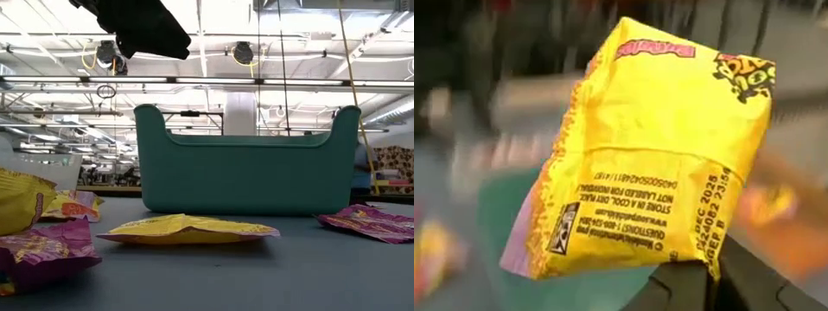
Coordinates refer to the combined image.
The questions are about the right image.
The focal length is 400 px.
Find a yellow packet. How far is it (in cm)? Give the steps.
Pixel: (645, 150)
Opposite edges: (610, 267), (686, 39)
Span in the image = √((686 - 610)² + (267 - 39)²) = 240 px
Real span ≈ 6.0 cm
Distance from the camera = focal length × real span / span in the image = 400 × 6.0 / 240 = 10.0 cm
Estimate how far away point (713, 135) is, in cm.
9.3
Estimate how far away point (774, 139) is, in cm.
268.7
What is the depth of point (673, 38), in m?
0.10
